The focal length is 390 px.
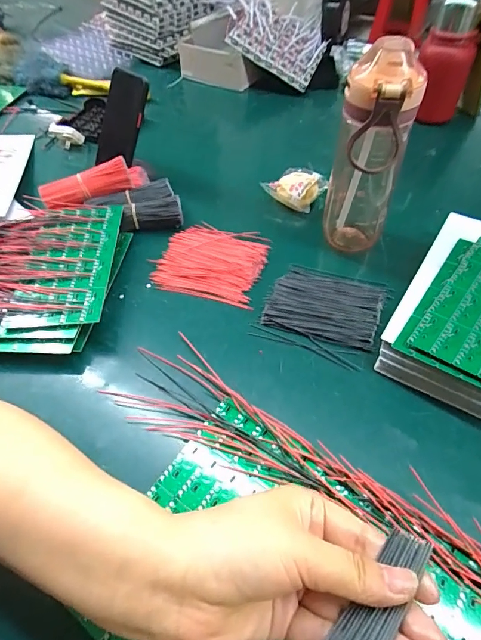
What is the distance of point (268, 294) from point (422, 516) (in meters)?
0.255

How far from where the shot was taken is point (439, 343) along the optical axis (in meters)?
0.350

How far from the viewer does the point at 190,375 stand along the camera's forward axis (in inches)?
15.42

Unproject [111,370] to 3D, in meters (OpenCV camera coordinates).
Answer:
(-0.130, 0.051, 0.398)

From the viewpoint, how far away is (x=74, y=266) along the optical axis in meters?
0.446

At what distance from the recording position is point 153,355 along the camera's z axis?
1.338 feet

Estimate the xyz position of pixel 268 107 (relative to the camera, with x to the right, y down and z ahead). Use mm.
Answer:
(57, -440, 813)

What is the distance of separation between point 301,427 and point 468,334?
0.173m

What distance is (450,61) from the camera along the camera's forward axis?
0.641 m

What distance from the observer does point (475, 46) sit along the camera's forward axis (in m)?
0.627

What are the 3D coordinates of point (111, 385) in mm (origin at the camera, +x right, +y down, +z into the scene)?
(-127, 65, 387)

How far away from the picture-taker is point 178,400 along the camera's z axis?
0.374 metres

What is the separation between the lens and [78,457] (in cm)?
23.3

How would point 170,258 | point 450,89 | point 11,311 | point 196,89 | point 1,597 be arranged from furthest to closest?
point 196,89 > point 450,89 > point 170,258 > point 11,311 > point 1,597

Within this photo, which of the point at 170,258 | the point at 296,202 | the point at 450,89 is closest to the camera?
the point at 170,258

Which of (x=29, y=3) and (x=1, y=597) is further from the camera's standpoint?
(x=29, y=3)

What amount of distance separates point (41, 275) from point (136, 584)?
365 mm

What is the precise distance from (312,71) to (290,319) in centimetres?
63.7

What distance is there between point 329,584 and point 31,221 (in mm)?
503

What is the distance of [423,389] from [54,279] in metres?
0.399

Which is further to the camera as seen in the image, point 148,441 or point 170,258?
point 170,258

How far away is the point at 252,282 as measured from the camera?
0.466m

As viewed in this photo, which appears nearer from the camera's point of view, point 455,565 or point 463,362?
point 455,565
